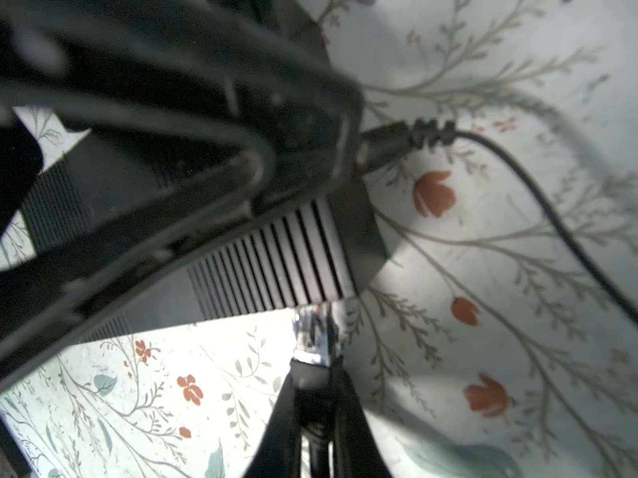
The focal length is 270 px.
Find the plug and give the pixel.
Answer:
(315, 330)

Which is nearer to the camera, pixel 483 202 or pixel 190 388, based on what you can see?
pixel 483 202

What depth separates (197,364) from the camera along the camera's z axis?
129 mm

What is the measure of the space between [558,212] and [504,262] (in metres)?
0.015

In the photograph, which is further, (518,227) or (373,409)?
(373,409)

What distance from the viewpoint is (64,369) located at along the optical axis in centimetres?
19.6

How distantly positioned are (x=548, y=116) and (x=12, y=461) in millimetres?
499

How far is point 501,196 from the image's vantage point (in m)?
0.066

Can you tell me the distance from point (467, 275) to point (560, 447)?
4.8 centimetres

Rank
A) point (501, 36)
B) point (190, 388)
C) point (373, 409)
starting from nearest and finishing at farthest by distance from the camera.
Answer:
point (501, 36)
point (373, 409)
point (190, 388)

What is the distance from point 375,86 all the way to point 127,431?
0.229 meters

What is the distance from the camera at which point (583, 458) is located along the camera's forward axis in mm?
70

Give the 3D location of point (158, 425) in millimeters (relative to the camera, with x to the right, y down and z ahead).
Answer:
(-92, 100, 156)

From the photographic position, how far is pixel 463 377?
7.8 centimetres

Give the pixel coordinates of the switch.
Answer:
(281, 256)

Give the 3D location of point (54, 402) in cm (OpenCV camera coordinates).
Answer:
(-21.3, 12.3, 21.8)

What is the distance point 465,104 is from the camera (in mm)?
65

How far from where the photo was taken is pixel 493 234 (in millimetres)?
68

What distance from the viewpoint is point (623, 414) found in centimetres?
6.4
